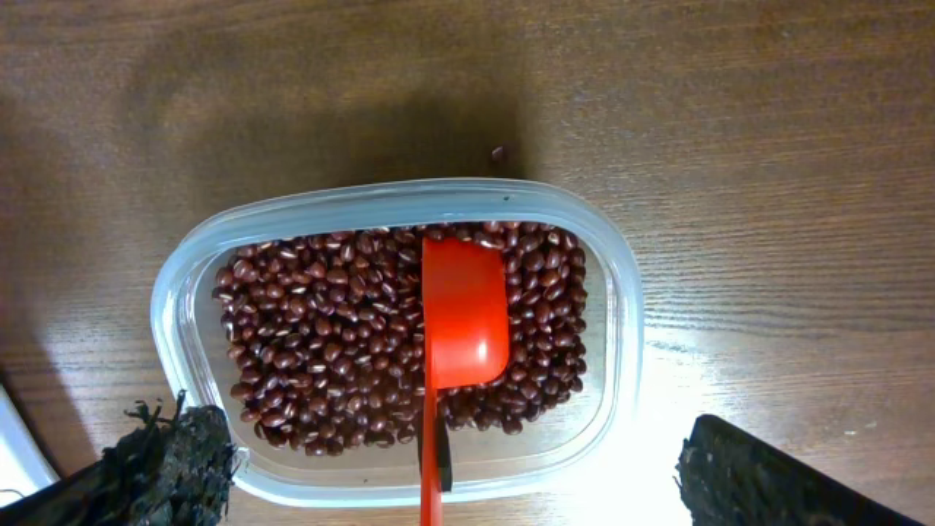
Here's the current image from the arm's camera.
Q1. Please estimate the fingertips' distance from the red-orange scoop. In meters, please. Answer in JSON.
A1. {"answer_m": 0.075}

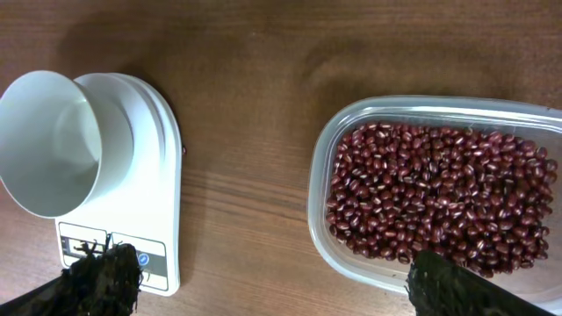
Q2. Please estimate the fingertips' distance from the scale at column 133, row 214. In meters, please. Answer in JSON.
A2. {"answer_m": 0.241}

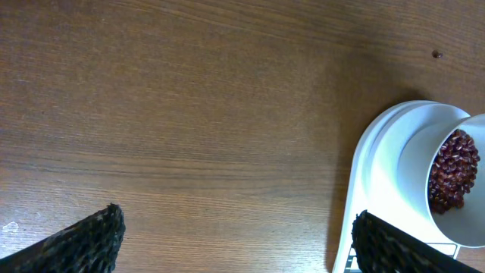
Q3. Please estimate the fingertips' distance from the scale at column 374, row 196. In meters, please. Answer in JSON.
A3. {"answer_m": 0.212}

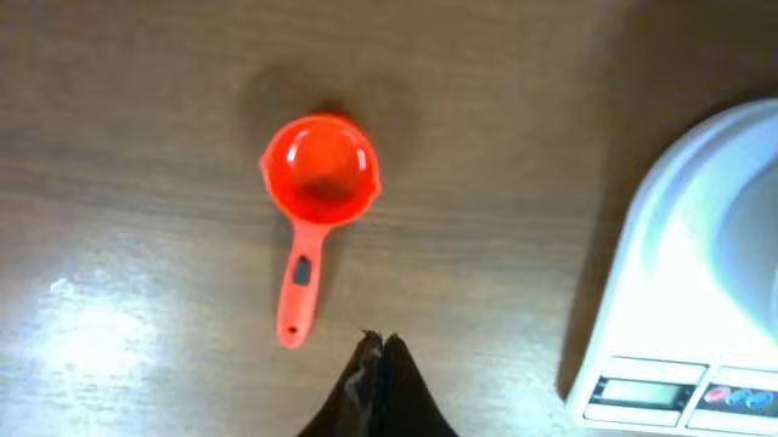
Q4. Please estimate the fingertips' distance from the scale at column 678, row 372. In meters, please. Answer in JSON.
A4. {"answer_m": 0.251}

